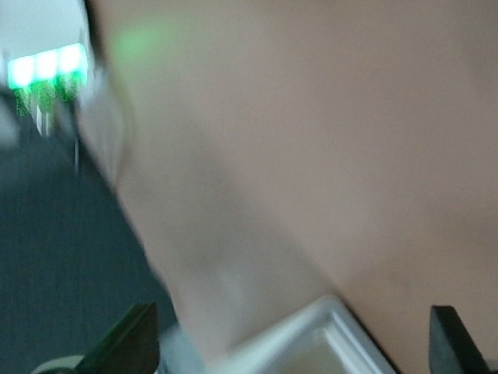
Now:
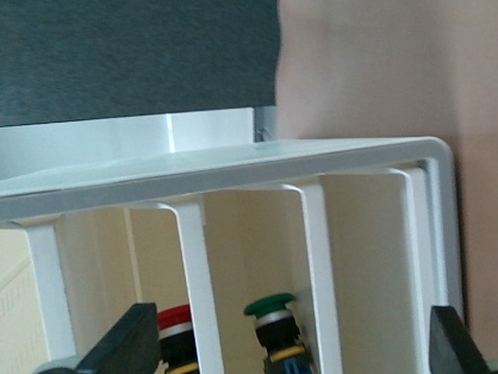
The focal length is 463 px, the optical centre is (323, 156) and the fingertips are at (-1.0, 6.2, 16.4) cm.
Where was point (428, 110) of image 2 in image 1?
[309, 280]
